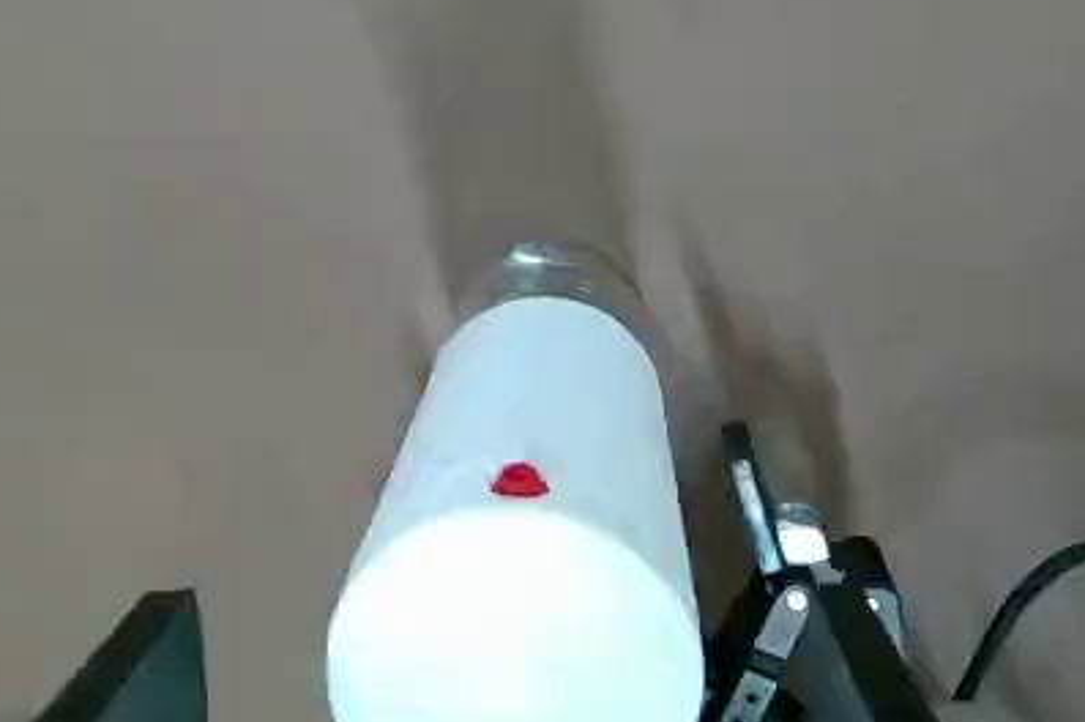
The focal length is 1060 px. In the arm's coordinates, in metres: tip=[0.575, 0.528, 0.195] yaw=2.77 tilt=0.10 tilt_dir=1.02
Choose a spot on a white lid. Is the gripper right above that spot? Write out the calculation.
White lid: at (517, 545)
Spot straight below the gripper: (514, 594)
Error right in the picture: about 0.001 m
Error up in the picture: about 0.011 m
Picture right, in the arm's axes = (cos(yaw), sin(yaw)) = (cos(2.77), sin(2.77)) = (-0.932, 0.363)
Picture up, in the arm's axes = (-sin(yaw), cos(yaw)) = (-0.363, -0.932)
Move = error right * picture right + error up * picture up = 0.001 * (-0.932, 0.363) + 0.011 * (-0.363, -0.932) = (-0.005, -0.010) m
New position = tip + move = (0.575, 0.528) + (-0.005, -0.010) = (0.570, 0.518) m
Distance to move = sqrt((-0.005)^2 + (-0.010)^2) = 0.011 m
Lined up (within 0.02 m)? 0.011 < 0.02, so yes
